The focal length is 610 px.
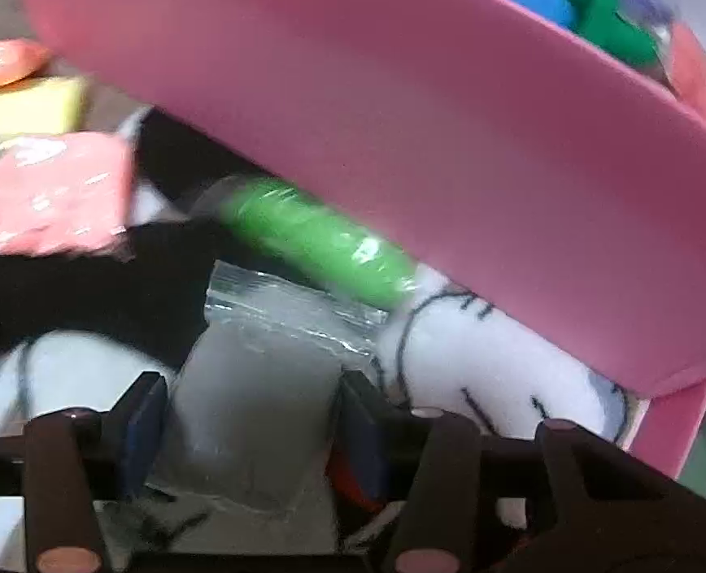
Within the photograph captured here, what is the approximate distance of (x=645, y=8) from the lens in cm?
22.4

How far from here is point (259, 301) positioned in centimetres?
15.2

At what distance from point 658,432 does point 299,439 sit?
12.4 cm

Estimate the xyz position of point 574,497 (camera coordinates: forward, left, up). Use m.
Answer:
(0.072, -0.029, -0.027)

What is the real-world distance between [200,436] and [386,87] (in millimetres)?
90

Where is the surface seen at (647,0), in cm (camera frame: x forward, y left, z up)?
(22.9, -13.9, 12.4)

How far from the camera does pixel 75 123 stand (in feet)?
0.644

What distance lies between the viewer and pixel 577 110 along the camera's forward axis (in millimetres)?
114

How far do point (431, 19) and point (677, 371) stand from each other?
0.127 meters

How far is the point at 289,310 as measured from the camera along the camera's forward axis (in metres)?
0.153

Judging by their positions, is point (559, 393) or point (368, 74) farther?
point (559, 393)

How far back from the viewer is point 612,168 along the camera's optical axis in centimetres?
12.0

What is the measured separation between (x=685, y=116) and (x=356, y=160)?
0.094 metres

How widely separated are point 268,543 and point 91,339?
3.24 inches

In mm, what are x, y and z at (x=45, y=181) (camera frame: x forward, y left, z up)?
(176, 99, 34)

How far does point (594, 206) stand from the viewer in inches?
5.24

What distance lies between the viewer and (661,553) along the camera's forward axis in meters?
0.059

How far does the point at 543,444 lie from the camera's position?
8.8 centimetres

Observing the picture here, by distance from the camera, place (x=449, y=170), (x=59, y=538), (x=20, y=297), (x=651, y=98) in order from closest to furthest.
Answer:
(x=59, y=538) → (x=651, y=98) → (x=449, y=170) → (x=20, y=297)

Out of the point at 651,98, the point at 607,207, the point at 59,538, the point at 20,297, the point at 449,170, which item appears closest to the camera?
the point at 59,538

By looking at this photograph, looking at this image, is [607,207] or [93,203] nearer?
[607,207]

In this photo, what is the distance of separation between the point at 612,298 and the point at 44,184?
176 mm

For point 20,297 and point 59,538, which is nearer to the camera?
point 59,538
